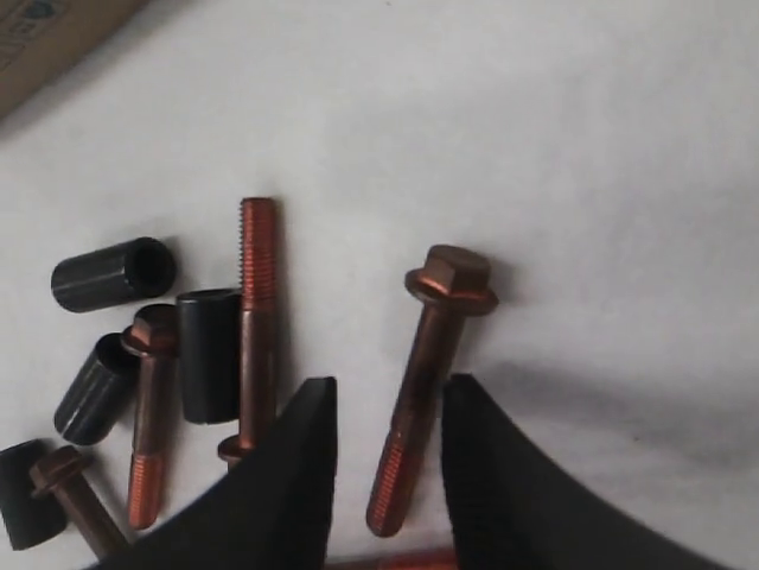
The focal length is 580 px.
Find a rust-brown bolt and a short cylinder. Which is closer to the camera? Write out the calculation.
Rust-brown bolt: at (452, 287), depth ≈ 11.8 cm
Short cylinder: at (135, 270), depth ≈ 15.6 cm
Compare the depths: 11.8 < 15.6
Closer to the camera: rust-brown bolt
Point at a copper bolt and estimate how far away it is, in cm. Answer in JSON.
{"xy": [259, 210], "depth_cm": 14.5}
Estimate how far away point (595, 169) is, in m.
0.12
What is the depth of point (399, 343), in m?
0.14
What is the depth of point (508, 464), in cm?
8.8
